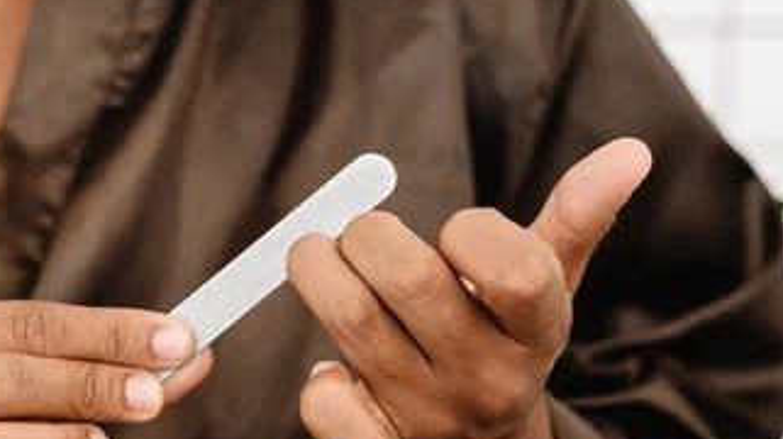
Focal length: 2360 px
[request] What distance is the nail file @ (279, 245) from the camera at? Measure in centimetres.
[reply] 72
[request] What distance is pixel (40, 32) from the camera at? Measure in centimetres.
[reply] 85
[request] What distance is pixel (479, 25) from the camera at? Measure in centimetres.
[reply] 88
